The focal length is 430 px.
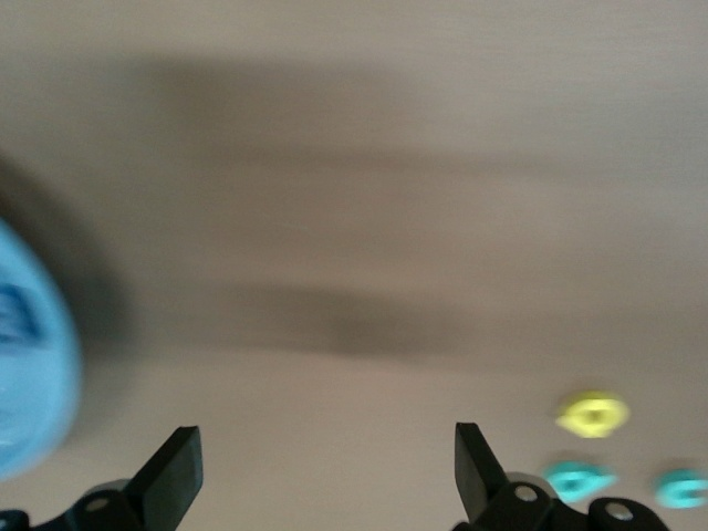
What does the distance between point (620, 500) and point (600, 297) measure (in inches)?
4.94

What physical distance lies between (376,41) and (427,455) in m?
0.218

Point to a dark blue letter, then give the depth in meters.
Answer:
[17,315], 0.204 meters

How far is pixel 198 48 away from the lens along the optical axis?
162 millimetres

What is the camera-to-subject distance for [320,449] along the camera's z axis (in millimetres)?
251

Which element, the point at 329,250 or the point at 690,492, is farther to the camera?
the point at 690,492

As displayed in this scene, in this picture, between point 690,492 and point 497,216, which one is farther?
point 690,492

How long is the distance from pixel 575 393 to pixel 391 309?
113 mm

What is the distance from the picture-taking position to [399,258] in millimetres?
197

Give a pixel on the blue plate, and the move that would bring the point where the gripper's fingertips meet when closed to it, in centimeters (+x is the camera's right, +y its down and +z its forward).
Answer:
(28,376), offset (-16.1, -0.7, 5.7)

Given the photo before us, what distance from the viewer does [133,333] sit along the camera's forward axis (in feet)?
0.717

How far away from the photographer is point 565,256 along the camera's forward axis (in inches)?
7.65

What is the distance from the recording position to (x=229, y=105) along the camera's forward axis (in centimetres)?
17.1

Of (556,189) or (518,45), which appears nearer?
(518,45)

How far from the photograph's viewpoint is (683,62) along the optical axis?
160mm

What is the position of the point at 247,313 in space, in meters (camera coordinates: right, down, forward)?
(-0.055, 0.021, 0.212)

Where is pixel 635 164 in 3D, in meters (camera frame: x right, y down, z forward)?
(0.115, -0.044, 0.176)

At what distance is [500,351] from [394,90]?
13.6cm

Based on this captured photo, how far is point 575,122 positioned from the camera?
170mm
